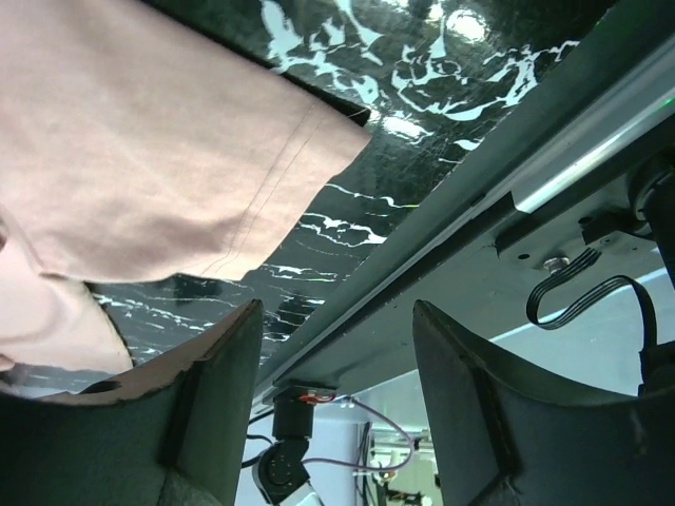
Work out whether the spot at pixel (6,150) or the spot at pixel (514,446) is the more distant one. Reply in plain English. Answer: The more distant is the spot at pixel (6,150).
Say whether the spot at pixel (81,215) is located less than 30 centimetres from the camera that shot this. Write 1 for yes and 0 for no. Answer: 1
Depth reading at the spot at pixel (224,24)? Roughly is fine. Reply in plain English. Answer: Close to 13 centimetres.
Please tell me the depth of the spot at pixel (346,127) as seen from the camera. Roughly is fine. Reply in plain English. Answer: It's 16 centimetres away.
